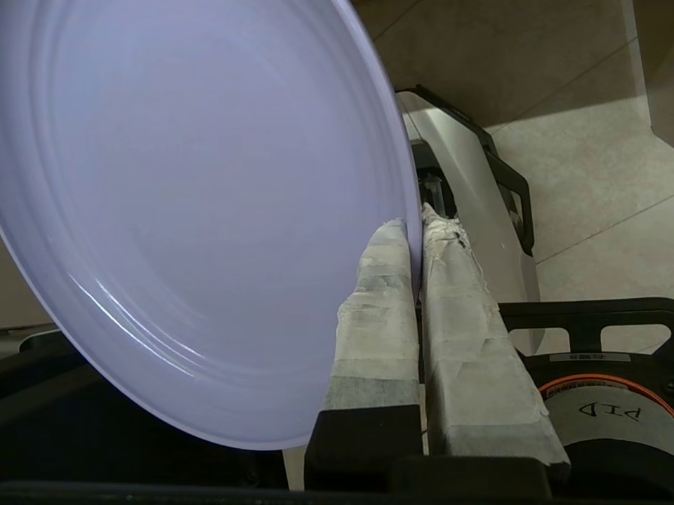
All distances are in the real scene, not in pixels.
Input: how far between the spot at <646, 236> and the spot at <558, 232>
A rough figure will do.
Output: About 19 centimetres apart.
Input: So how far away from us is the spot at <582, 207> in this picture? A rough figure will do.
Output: About 101 centimetres.
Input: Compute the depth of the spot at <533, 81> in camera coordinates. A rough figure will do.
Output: Roughly 95 centimetres.
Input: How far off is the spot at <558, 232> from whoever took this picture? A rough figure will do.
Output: Depth: 105 centimetres.
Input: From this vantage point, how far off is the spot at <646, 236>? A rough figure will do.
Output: I'd say 98 centimetres.
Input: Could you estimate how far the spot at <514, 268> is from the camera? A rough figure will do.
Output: Roughly 84 centimetres.
